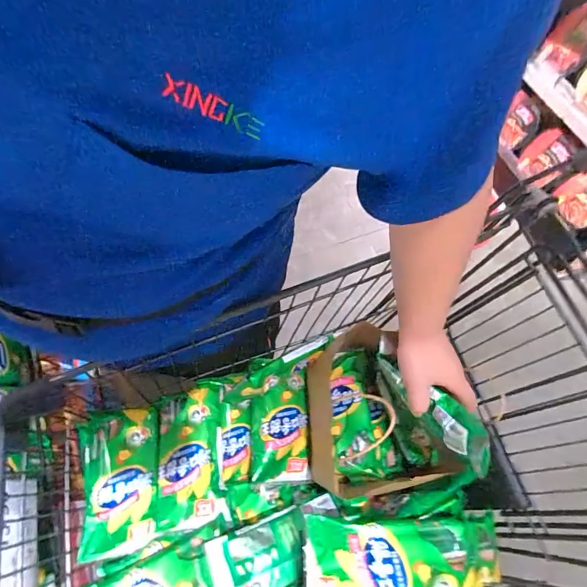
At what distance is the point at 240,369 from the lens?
0.63 meters

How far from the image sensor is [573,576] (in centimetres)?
45.5

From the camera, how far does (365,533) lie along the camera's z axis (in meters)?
0.42

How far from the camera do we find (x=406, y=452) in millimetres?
566

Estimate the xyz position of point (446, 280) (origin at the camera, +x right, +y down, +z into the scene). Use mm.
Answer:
(167, -14, 404)

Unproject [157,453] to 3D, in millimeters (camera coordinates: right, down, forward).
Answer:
(-210, 247, 560)

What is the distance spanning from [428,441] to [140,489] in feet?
1.46

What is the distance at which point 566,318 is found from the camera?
44.2 cm

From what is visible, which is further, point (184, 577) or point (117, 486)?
point (117, 486)

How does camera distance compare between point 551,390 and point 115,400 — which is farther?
point 115,400

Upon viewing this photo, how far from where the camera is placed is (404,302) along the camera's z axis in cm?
44.6

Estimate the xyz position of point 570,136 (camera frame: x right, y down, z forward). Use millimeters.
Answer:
(998, -567, 1339)

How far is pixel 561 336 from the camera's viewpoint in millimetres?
448

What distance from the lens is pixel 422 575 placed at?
1.373ft

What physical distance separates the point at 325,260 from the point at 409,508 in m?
0.81

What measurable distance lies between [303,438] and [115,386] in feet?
1.01

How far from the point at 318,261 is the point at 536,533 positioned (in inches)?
33.81

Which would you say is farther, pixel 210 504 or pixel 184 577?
pixel 210 504

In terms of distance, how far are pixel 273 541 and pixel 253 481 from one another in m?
0.09

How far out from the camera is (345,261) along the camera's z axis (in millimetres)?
1188

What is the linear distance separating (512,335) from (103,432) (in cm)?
60.7
